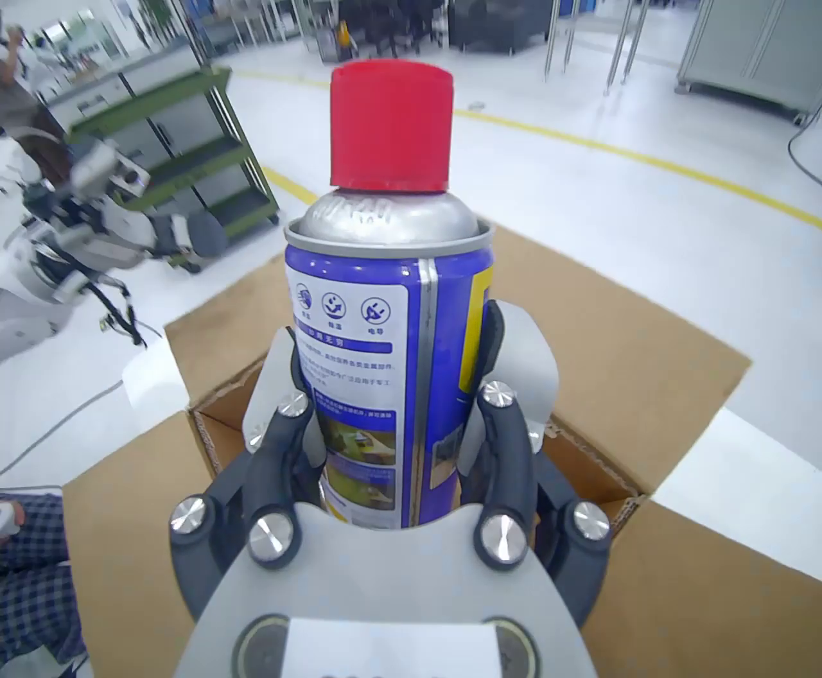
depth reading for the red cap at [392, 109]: 69mm
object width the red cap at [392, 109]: 30mm
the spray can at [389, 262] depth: 71mm
